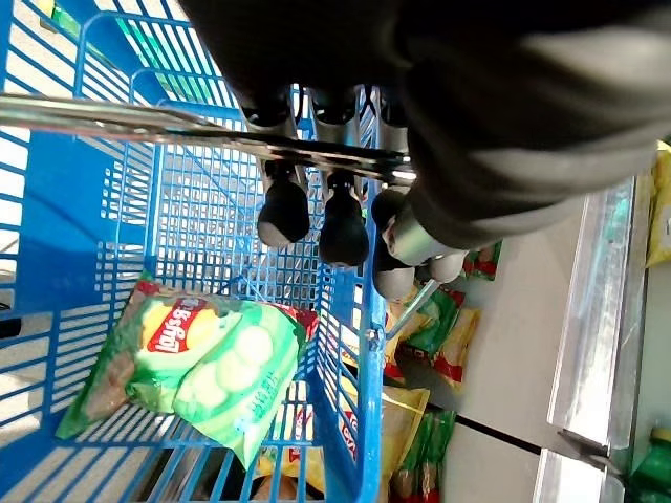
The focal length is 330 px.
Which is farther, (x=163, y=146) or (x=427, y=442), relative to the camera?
(x=427, y=442)

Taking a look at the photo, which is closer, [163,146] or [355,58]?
[355,58]

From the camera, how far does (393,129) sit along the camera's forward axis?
0.120m

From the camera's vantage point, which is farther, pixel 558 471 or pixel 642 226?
pixel 642 226

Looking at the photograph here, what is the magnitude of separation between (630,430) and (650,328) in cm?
15.1

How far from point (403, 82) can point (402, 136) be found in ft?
0.215

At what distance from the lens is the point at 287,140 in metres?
0.105

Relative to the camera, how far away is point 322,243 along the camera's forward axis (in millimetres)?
124

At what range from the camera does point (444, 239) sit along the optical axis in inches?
3.25

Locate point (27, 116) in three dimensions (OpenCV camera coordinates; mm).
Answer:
(-77, -37, 79)

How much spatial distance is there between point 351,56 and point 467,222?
0.040 metres

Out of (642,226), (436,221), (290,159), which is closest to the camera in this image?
(436,221)

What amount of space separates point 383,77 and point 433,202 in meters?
0.027

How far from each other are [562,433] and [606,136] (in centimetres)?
44.1

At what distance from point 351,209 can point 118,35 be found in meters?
0.319

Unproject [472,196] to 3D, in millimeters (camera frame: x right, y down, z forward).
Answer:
(25, -14, 63)

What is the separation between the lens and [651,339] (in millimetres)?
439

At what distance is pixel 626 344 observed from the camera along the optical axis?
1.364ft

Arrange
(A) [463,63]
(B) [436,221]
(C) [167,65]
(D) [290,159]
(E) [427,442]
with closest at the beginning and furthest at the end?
(A) [463,63]
(B) [436,221]
(D) [290,159]
(C) [167,65]
(E) [427,442]

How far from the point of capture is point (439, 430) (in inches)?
34.51

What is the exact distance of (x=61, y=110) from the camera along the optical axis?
0.081m

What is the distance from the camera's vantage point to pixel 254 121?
0.106 metres

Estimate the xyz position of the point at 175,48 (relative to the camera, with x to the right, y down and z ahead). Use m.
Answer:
(-0.152, -0.202, 0.299)
